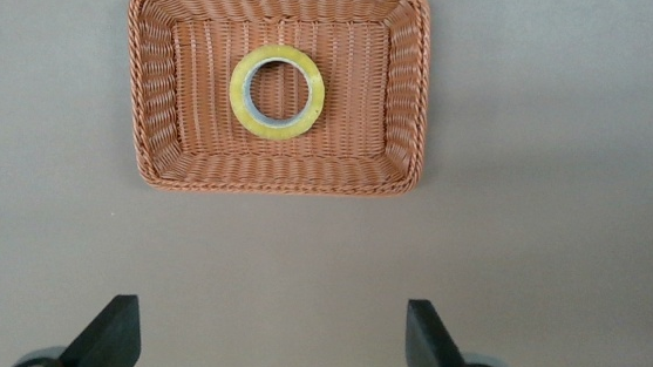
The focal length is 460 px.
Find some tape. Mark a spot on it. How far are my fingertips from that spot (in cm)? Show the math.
Where the fingertips would meet: at (274, 324), depth ≈ 16.4 cm
Tape: at (266, 127), depth ≈ 54.6 cm
Ahead = object depth - fingertip depth = 54.6 - 16.4 = 38.2 cm
Right of the fingertips ≈ -3.3 cm
Down from the fingertips ≈ -9.3 cm
Straight-line distance = √(ahead² + right² + down²) = √(38.2² + (-3.3)² + (-9.3)²) = 39.5 cm
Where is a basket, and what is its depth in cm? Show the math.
Location: (194, 27)
Opposite edges: (131, 84), (427, 90)
Size in the image = √((427 - 131)² + (90 - 84)²) = 296 px
Real size ≈ 34.5 cm
Distance from the camera = focal length × real size / size in the image = 460 × 34.5 / 296 = 53.6 cm
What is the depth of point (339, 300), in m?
0.641
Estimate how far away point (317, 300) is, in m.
0.641
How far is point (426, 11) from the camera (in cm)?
50.9
